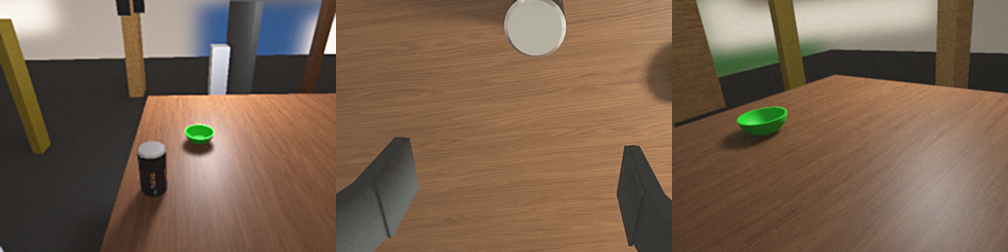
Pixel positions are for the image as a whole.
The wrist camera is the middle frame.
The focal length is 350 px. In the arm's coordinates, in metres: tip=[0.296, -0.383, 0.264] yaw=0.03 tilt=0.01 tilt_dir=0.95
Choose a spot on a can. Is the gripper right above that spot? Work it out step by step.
Can: pixel (535, 26)
Going straight down, the gripper lands at: (541, 11)
Offset right in the image ≈ -0.004 m
Offset up in the image ≈ -0.016 m
Image right, in the arm's axes = (cos(yaw), sin(yaw)) = (cos(0.03), sin(0.03)) = (1.000, 0.030)
Image up, in the arm's axes = (-sin(yaw), cos(yaw)) = (-0.030, 1.000)
Move = offset right × image right + offset up × image up = -0.004 × (1.000, 0.030) + (-0.016) × (-0.030, 1.000) = (-0.004, -0.016) m
New position = tip + move = (0.296, -0.383) + (-0.004, -0.016) = (0.292, -0.399) m
Distance to move = √((-0.004)² + (-0.016)²) = 0.016 m
Lined up (within 0.02 m)? 0.016 < 0.02, so yes
